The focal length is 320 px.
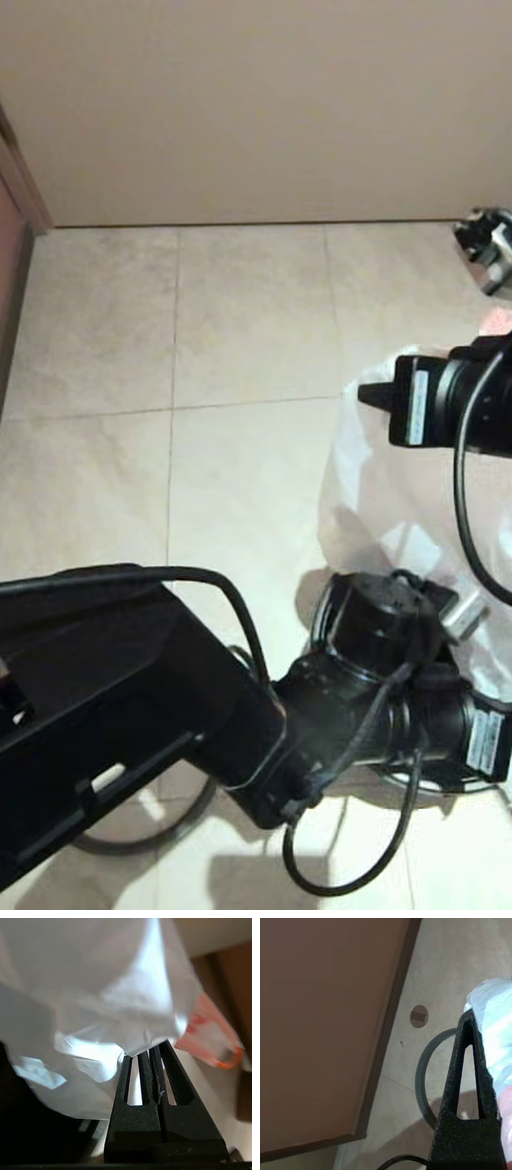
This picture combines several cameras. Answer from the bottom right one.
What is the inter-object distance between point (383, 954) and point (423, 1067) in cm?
27.6

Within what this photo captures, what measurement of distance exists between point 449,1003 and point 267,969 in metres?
0.354

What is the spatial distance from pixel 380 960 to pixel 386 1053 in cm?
23.6

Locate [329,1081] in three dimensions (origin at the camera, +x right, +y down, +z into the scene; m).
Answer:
(-0.122, 0.084, 0.773)

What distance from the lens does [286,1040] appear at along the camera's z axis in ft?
2.220

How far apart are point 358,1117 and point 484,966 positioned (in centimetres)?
49.1

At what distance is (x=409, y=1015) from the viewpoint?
79.2 cm

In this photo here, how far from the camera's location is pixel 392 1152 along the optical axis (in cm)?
81.2

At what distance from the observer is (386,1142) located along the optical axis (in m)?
0.828

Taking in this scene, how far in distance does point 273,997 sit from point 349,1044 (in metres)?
0.202

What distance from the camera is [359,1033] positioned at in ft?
2.559

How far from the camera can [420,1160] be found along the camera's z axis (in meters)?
0.766

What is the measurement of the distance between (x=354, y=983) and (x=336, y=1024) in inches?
3.78

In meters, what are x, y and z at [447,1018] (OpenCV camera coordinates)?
(0.137, -0.057, 0.707)

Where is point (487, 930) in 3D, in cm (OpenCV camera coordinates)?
(20.9, -23.8, 63.2)

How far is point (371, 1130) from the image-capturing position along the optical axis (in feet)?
2.852

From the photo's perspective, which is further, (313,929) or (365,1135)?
(365,1135)

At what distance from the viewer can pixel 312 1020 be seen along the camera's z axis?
69.5 cm

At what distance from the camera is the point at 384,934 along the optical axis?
0.730 metres

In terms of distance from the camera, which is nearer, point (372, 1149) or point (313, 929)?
point (313, 929)
